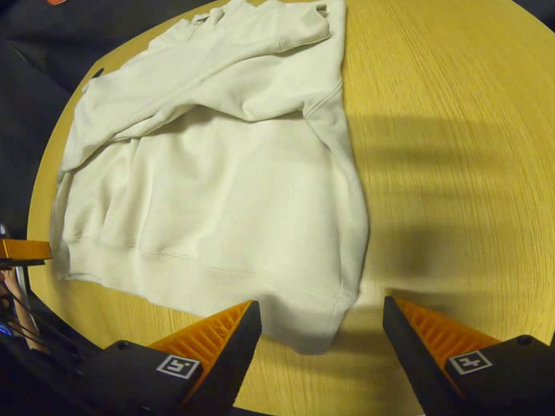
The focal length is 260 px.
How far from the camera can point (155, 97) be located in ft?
0.91

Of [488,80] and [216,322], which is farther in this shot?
[488,80]

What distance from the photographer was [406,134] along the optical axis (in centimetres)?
17.1

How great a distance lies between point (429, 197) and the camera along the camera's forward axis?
0.506 feet

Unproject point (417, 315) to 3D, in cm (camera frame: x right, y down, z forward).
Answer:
(7.1, 6.7, 11.0)

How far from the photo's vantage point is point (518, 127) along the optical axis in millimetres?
135

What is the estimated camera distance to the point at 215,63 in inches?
10.11

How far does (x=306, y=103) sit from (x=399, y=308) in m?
0.17

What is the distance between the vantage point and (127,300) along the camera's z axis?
8.69 inches

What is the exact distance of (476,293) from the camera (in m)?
0.12

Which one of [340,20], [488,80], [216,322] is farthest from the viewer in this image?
[340,20]

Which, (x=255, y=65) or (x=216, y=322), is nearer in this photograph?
(x=216, y=322)

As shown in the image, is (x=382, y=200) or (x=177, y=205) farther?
(x=177, y=205)

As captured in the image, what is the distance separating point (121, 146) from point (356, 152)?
0.28m

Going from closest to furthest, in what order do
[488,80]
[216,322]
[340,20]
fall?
[216,322] → [488,80] → [340,20]

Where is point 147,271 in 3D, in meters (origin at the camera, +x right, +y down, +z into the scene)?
(-0.119, 0.065, 0.202)

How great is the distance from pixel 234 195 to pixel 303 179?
5.5 cm

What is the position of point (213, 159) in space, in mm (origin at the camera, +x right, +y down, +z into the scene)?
(-56, -46, 212)

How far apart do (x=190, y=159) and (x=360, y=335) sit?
21.1 cm

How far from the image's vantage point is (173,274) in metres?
0.19

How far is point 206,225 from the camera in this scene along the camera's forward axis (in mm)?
199

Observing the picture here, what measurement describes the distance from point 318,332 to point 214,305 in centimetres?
7.9

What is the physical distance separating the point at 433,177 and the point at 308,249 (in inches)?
4.19
